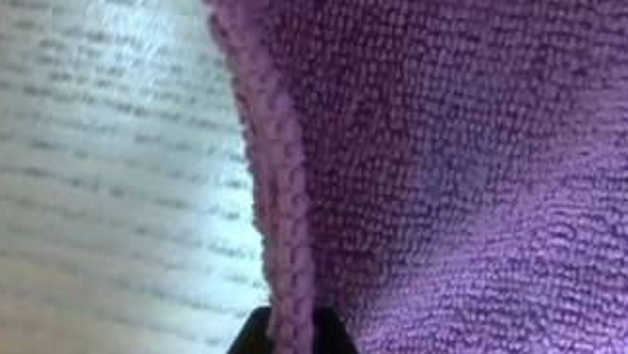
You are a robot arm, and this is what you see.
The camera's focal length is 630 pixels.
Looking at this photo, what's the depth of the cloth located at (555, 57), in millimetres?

Close to 90 mm.

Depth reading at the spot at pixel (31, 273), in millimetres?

That's 126 mm.

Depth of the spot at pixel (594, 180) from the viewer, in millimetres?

That's 101 mm.

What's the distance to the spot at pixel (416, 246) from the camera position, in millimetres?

About 103 mm.

